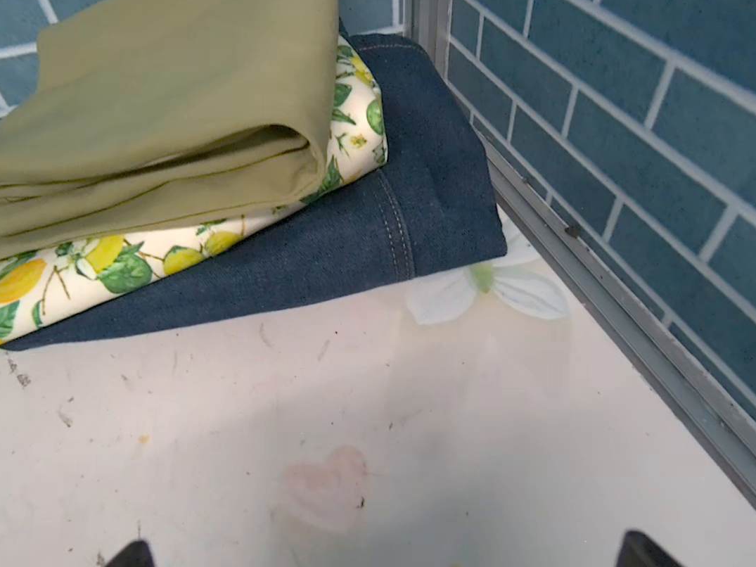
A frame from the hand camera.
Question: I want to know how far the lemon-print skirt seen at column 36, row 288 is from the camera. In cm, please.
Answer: 20.3cm.

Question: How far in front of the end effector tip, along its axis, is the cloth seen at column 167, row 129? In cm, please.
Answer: 13.5cm.

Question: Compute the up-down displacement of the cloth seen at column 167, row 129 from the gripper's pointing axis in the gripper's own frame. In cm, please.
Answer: 5.3cm up.

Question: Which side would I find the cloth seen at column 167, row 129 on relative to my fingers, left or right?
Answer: Left.

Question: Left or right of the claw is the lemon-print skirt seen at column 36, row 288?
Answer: Left.

